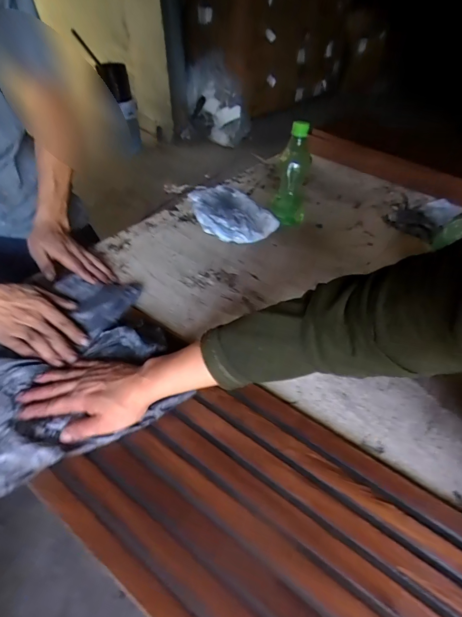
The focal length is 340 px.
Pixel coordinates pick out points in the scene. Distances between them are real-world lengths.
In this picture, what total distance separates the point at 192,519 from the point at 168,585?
5.5cm

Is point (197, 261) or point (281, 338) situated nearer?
point (281, 338)

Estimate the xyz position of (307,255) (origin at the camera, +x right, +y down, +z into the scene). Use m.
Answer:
(0.149, -0.102, 0.664)

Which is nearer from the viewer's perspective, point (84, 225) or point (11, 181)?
point (11, 181)

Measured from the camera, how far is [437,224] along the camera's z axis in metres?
0.736

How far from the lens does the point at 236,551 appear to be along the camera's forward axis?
0.333 meters

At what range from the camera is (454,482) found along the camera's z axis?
0.397 m

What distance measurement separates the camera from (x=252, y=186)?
854 millimetres

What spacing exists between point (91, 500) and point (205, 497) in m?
0.118

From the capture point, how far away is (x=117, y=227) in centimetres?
220.1

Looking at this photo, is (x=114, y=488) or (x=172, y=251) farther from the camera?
(x=172, y=251)

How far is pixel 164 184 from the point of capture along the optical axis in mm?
2463

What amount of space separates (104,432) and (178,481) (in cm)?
9.9

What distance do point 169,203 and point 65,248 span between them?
186.9cm

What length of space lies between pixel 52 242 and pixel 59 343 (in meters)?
0.200

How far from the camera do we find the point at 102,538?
0.336 meters

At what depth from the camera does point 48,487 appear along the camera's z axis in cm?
35.9

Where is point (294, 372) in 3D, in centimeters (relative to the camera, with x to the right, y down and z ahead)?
(6.6, 6.6, 35.2)

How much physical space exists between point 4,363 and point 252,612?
385 millimetres

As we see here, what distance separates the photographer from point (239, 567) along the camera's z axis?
32.5cm

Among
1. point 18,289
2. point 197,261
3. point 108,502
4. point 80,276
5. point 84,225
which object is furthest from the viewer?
point 84,225

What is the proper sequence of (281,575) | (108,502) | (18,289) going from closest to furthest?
(281,575)
(108,502)
(18,289)

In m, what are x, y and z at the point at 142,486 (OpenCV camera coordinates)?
(-0.095, 0.191, 0.370)
